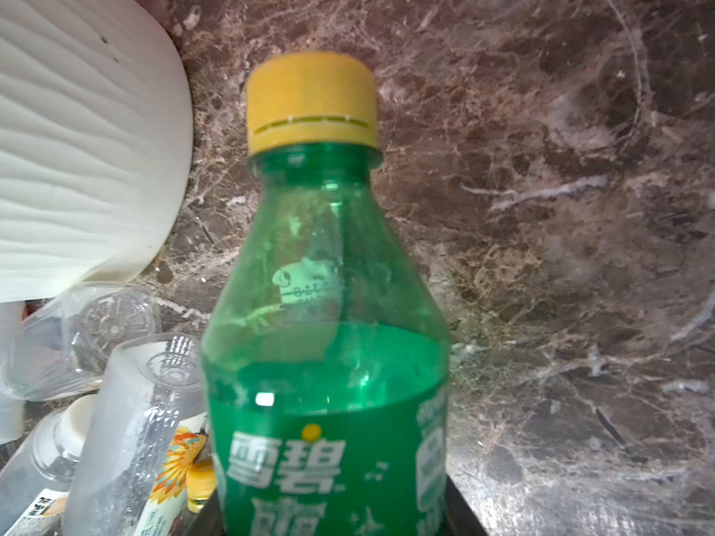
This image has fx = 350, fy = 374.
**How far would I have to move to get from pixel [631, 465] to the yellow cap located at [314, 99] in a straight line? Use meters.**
0.193 meters

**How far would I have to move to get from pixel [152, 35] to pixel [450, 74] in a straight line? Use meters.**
0.195 meters

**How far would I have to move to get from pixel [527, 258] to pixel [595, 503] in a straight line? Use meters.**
0.109 meters

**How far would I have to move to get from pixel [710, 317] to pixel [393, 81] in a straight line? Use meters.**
0.178 meters

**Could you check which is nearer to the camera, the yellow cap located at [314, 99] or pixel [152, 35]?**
The yellow cap located at [314, 99]

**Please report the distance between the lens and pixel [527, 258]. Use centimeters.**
17.6 centimeters

